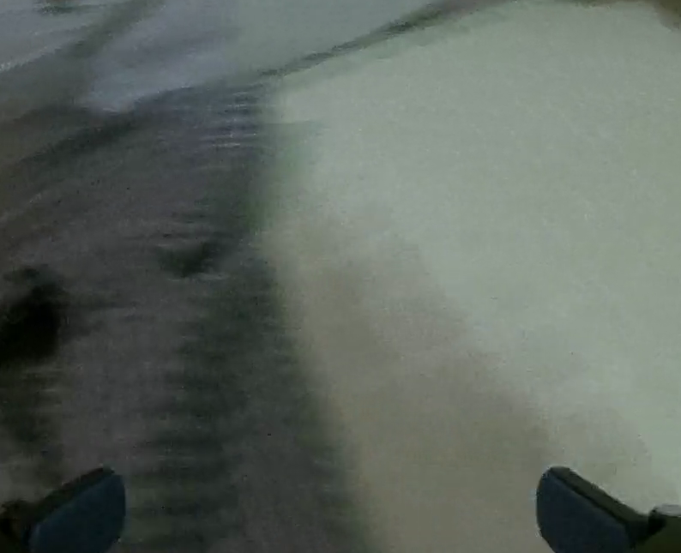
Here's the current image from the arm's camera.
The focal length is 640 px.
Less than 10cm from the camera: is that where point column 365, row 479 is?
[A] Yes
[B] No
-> [B] No
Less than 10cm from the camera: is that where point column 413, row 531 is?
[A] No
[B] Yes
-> [A] No
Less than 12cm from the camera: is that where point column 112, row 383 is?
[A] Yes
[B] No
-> [B] No
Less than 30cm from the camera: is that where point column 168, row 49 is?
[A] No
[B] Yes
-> [A] No
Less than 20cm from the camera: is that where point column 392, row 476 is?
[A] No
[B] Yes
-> [A] No
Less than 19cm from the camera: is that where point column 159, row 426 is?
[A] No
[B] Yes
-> [A] No
